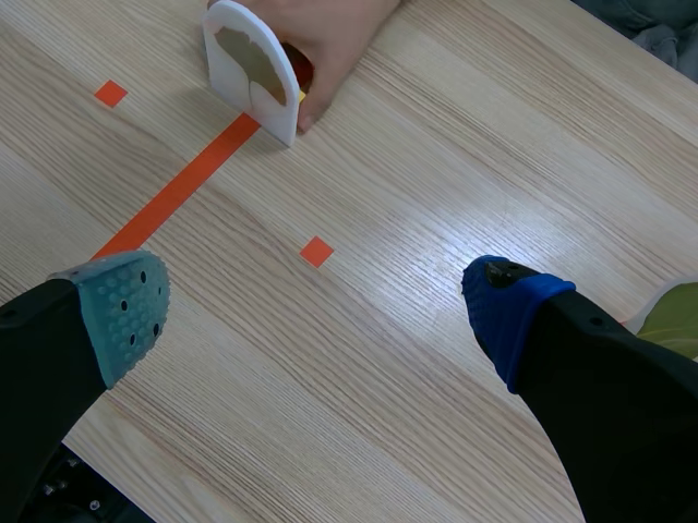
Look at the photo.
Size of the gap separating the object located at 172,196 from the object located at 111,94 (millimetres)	84
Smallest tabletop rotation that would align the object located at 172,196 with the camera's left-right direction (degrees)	53
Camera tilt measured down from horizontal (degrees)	72
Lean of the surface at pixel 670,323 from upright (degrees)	1
